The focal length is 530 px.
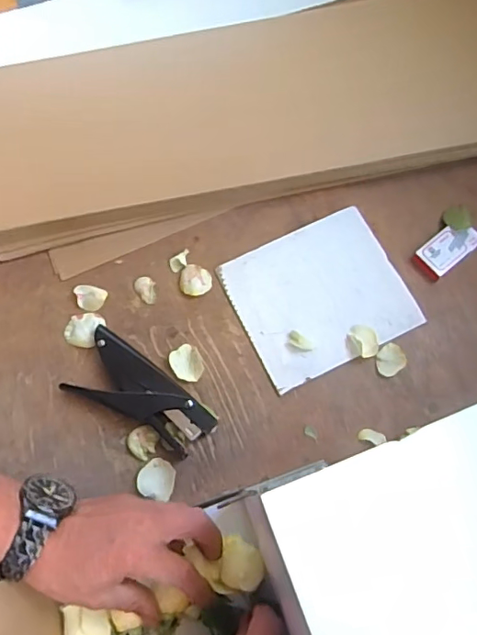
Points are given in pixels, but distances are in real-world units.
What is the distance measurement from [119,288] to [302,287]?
19.7 cm

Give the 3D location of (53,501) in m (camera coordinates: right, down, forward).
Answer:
(-0.136, 0.135, 0.388)

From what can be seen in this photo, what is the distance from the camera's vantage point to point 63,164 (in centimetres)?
56.2

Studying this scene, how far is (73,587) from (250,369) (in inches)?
9.93

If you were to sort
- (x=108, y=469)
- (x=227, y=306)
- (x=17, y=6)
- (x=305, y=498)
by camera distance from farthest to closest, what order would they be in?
1. (x=17, y=6)
2. (x=227, y=306)
3. (x=108, y=469)
4. (x=305, y=498)

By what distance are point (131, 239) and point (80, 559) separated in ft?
1.113

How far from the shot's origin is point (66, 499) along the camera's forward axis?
0.397m

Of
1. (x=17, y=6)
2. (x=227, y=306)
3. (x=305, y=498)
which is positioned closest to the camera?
(x=305, y=498)

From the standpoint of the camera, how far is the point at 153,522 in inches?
15.62

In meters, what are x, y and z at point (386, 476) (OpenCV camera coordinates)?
(0.085, 0.091, 0.300)

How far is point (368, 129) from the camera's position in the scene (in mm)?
568

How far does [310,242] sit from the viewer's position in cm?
58.1

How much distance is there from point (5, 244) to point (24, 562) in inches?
13.16

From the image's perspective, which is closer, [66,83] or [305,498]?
[305,498]

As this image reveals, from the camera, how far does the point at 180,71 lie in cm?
59.3

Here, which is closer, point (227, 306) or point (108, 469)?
point (108, 469)

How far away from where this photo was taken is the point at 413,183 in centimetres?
60.3

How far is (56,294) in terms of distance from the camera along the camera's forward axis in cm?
56.7

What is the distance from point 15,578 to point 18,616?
0.025 m

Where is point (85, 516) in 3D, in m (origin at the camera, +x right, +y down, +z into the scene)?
(-0.114, 0.148, 0.391)

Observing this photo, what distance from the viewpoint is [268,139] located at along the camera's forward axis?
22.26 inches

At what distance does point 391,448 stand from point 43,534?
247 mm

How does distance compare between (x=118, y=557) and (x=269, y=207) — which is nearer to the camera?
(x=118, y=557)
